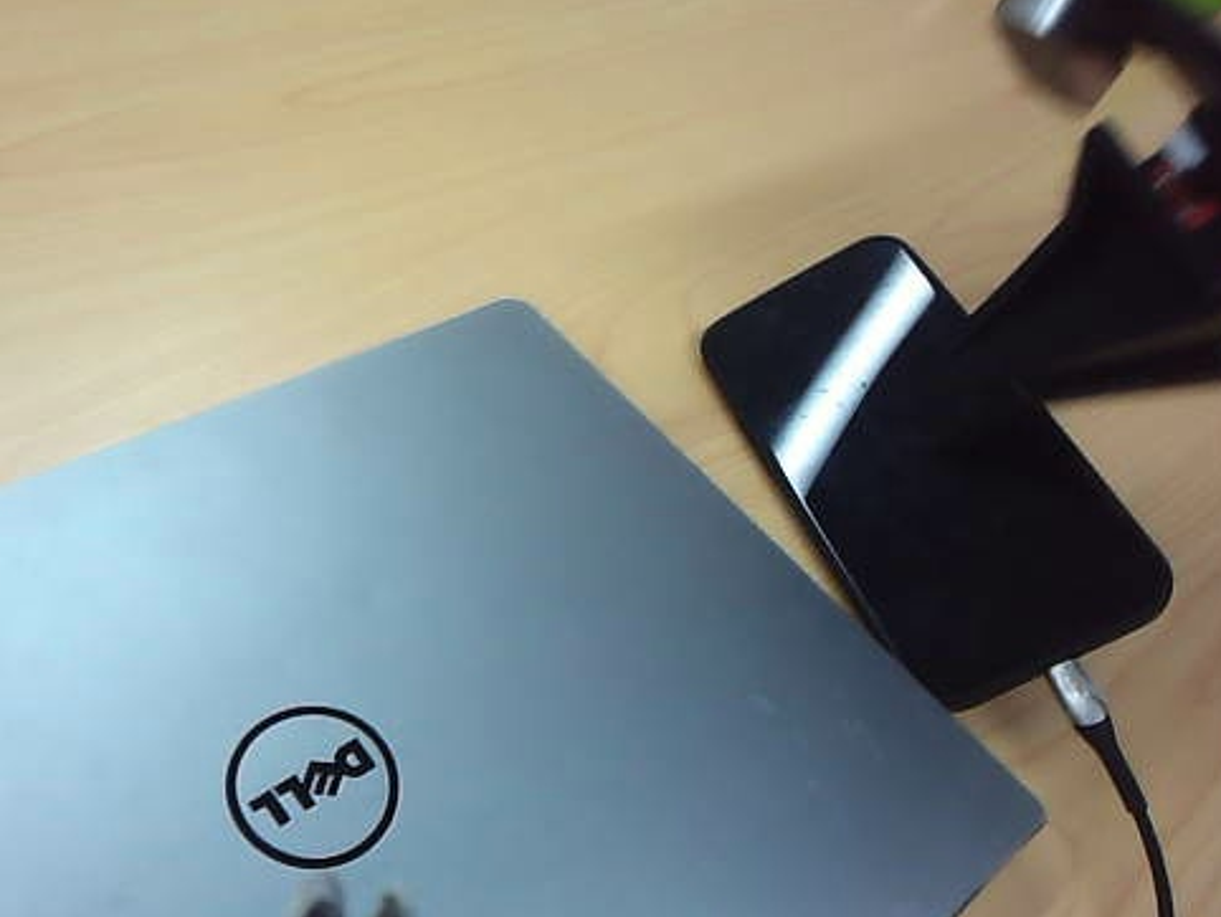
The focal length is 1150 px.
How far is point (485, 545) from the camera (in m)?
0.326
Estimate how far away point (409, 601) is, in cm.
30.8
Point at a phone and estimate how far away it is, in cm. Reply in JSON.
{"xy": [981, 545], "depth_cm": 35.6}
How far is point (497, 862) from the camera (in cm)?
26.7
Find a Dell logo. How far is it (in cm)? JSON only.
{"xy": [310, 781], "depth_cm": 26.9}
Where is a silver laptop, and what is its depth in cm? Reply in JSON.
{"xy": [411, 626], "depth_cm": 30.3}
